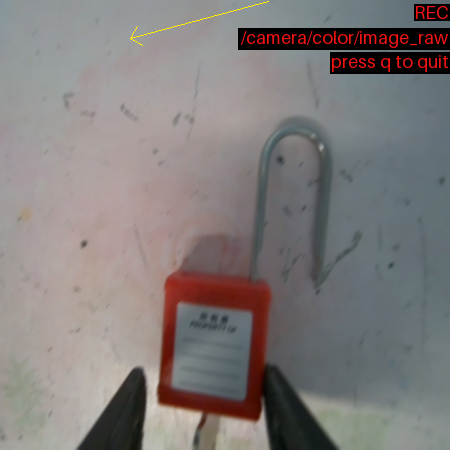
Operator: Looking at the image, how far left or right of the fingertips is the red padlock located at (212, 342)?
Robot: Maybe 0.2 inches right.
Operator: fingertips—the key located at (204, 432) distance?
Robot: Close to 1.5 inches.
